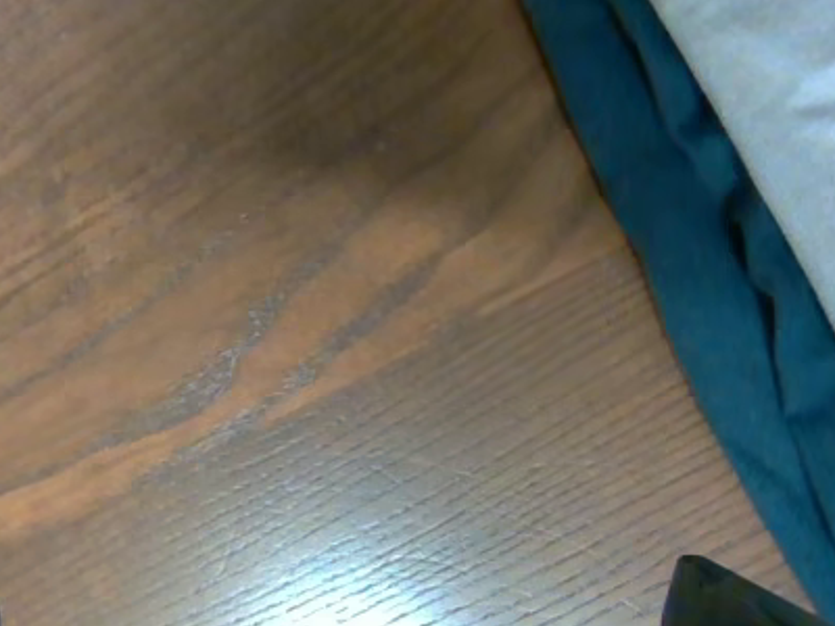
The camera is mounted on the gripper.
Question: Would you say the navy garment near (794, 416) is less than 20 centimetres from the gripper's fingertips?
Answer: yes

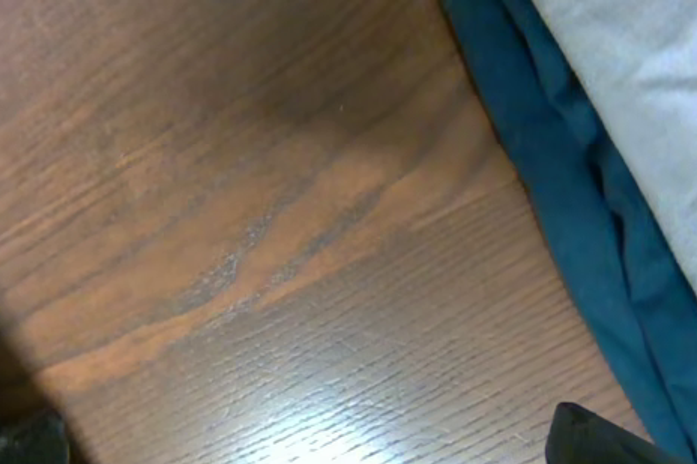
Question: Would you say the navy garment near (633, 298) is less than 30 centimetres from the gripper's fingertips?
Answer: yes

